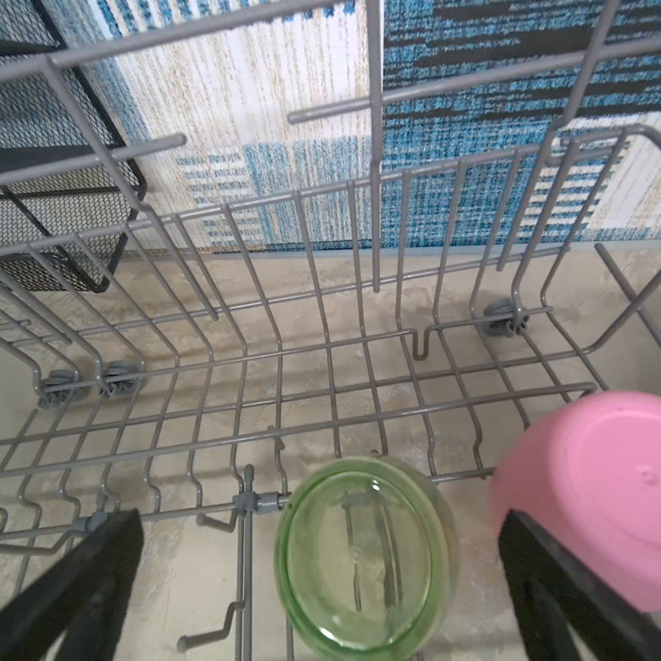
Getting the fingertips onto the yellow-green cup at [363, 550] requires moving 0.02 m right, 0.04 m down and 0.02 m forward.
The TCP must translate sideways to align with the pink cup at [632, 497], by 0.10 m right.
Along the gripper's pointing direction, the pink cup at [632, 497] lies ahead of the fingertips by 0.02 m.
